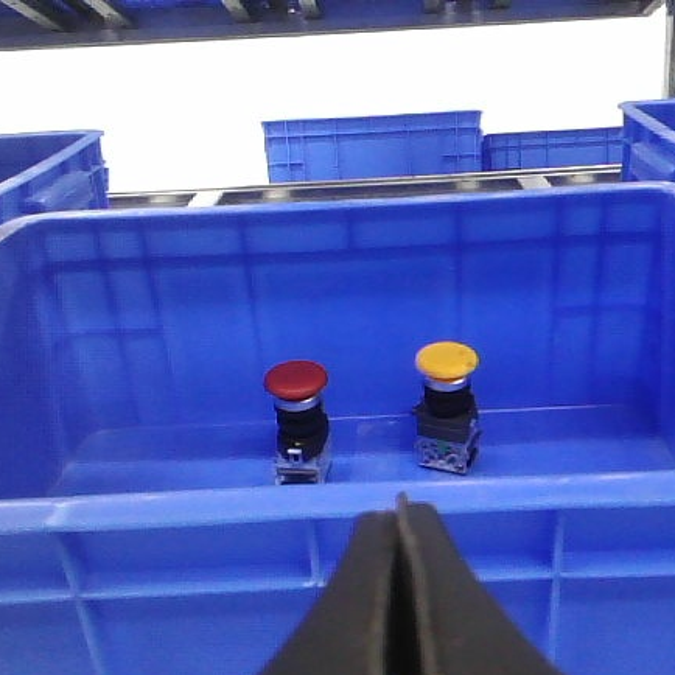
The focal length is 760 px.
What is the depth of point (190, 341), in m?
0.528
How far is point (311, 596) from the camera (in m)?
0.226
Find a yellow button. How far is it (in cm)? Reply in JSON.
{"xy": [448, 363], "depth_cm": 46.7}
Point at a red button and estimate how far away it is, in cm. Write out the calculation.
Pixel: (297, 384)
Endpoints: (263, 381), (327, 381)
Apparent size = 327 − 263 = 64 px
Actual size ≈ 3.8 cm
Distance = focal length × actual size ÷ apparent size = 760 × 3.8 ÷ 64 = 45.1 cm
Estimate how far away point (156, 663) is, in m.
0.239
